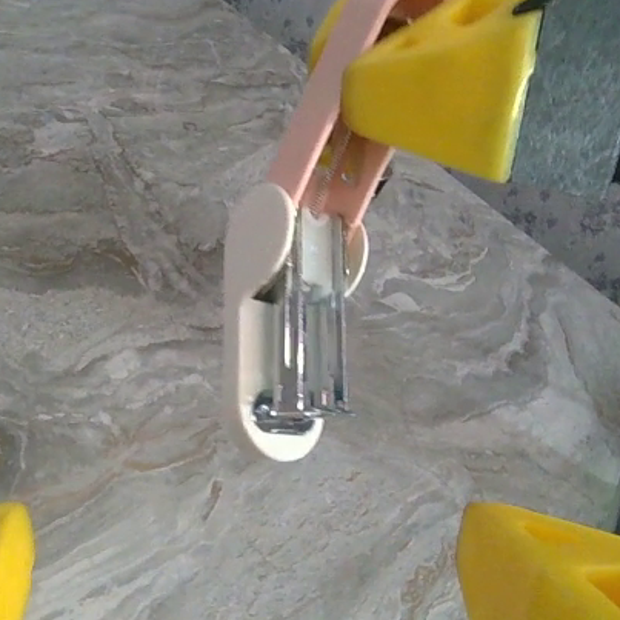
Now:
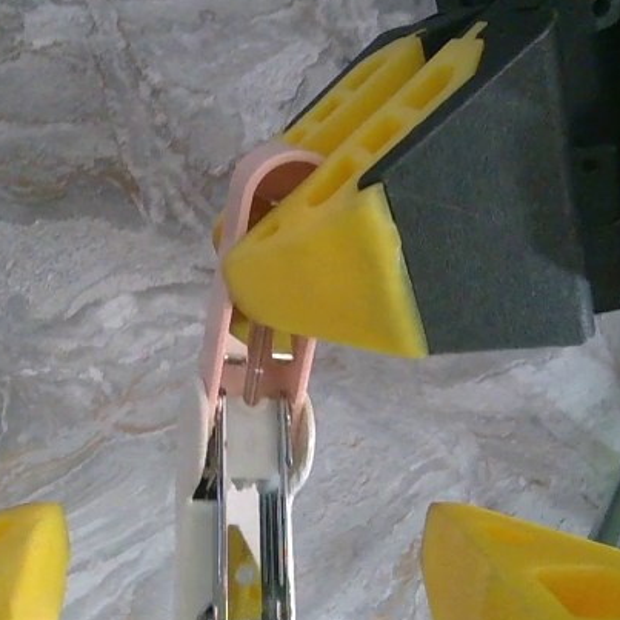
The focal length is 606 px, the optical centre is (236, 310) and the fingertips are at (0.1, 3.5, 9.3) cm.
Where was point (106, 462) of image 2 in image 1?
[118, 496]
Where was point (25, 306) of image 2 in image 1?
[40, 361]
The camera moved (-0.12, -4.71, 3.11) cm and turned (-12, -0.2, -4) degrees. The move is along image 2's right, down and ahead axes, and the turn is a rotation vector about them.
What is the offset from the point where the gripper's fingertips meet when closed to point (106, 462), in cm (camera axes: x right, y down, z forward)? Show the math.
Same point in image 1: (118, 496)
Lens distortion: small
Without the rotation = (118, 496) rotated by (12, 0.2, 4) degrees = (117, 356)
Shift in y = 356 - 462 = -106 px
Pixels from centre = 356 - 310 = 46 px
Depth = (focal length × move down - pixels from centre × move ahead) / shift = (606 × (-4.71) - 46 × 3.11) / (-106) = (-2854.26 - 143.06) / (-106) = -2997.32 / (-106) = 28.3 cm
Right of the camera = (x - centre x) × depth / focal length = (106 - 236) × 28.3 / 606 = -6.1 cm
Down from the camera = (y - centre y) × depth / focal length = (462 - 310) × 28.3 / 606 = 7.1 cm
From the fingertips = (right, down, depth) - fingertips = (-6.1, 7.1, 28.3) - (0.1, 3.5, 9.3) = (-6.2, 3.6, 19.0) cm
Would the fingertips close on that exact spot? no
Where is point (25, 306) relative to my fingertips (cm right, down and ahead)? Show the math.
Same point in image 1: (40, 361)
Lens distortion: small
Without the rotation = (40, 361) rotated by (12, 0.2, 4) degrees = (42, 220)
Shift in y = 220 - 306 = -86 px
Pixels from centre = 220 - 310 = -90 px
Depth = (focal length × move down - pixels from centre × move ahead) / shift = (606 × (-4.71) - (-90) × 3.11) / (-86) = (-2854.26 - (-279.9)) / (-86) = -2574.36 / (-86) = 29.9 cm
Right of the camera = (x - centre x) × depth / focal length = (25 - 236) × 29.9 / 606 = -10.4 cm
Down from the camera = (y - centre y) × depth / focal length = (306 - 310) × 29.9 / 606 = -0.2 cm
From the fingertips = (right, down, depth) - fingertips = (-10.4, -0.2, 29.9) - (0.1, 3.5, 9.3) = (-10.5, -3.7, 20.6) cm
Would the fingertips close on that exact spot? no
